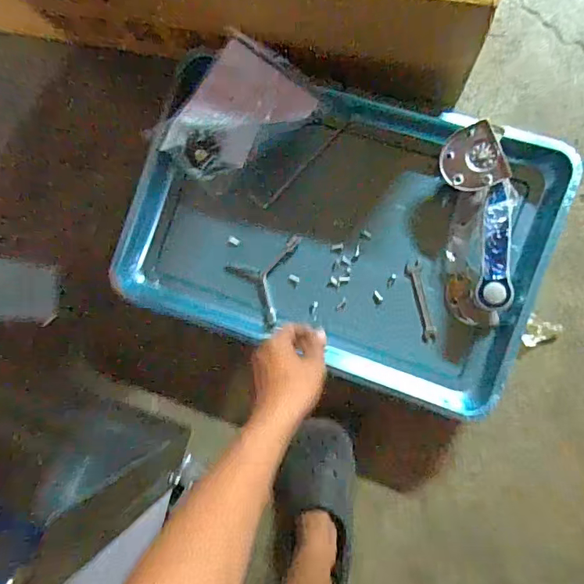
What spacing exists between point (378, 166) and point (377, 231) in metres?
0.09

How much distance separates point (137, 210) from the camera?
0.72m

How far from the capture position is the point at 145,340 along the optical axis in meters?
0.72

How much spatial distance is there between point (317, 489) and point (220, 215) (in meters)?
0.43

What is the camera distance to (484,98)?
0.73 m

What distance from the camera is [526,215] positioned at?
66.4cm

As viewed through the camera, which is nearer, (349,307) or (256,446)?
(256,446)

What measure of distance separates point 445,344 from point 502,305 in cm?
9.8

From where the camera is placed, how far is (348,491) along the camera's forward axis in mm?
699

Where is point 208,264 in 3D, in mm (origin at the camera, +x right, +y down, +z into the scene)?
(-129, -42, 728)

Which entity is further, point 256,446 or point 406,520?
point 406,520

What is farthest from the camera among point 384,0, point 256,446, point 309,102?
point 309,102

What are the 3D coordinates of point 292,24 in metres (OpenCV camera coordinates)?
(0.000, -0.351, 0.640)

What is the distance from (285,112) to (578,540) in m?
0.79

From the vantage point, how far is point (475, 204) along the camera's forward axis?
2.083 ft

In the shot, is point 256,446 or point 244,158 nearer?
point 256,446

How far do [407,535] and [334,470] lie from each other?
0.16 metres

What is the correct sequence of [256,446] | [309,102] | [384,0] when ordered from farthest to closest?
[309,102] > [384,0] > [256,446]

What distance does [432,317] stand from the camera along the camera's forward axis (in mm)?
677

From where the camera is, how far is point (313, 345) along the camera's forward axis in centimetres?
50.8

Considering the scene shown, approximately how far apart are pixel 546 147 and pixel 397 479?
0.52 metres

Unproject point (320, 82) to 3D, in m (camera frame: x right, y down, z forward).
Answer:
(0.040, -0.288, 0.667)

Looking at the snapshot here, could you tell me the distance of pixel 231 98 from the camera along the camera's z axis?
684mm
